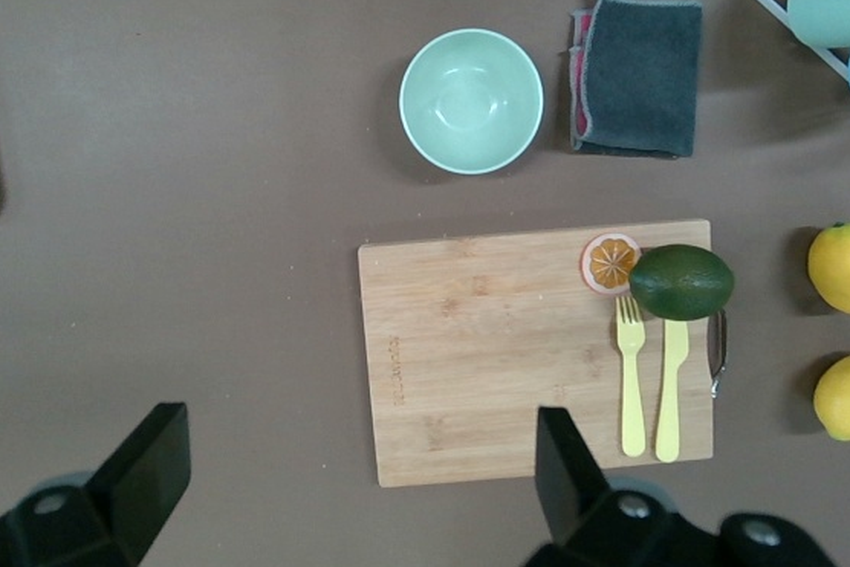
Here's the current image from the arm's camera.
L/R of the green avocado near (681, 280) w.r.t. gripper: right
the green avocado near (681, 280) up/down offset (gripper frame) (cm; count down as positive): +4.1
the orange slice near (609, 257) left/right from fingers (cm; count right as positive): +20.0
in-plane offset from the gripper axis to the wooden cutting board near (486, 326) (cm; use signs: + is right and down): +8.9, +9.8
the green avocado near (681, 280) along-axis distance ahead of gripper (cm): 32.6
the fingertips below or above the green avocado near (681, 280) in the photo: below
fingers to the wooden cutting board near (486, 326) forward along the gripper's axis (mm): 380
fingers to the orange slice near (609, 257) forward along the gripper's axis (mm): 377
